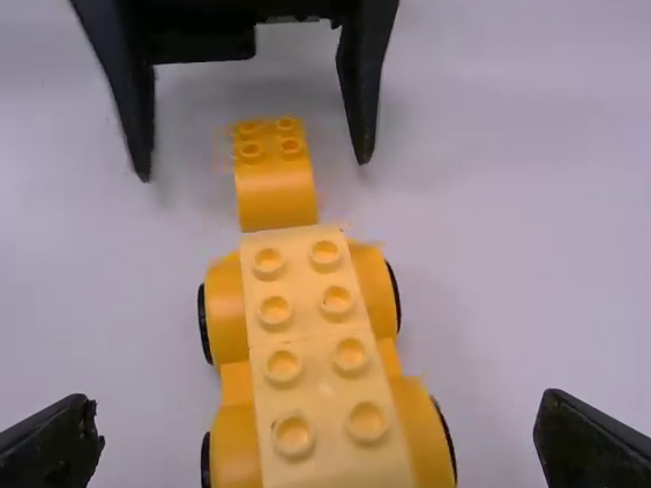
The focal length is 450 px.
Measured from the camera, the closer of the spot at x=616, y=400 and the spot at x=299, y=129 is the spot at x=616, y=400.
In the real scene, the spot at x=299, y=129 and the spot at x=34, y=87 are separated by 17.8 cm, point to point.
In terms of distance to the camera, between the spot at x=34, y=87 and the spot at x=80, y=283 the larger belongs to the spot at x=34, y=87.
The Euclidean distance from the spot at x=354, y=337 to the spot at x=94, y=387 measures 9.4 cm.
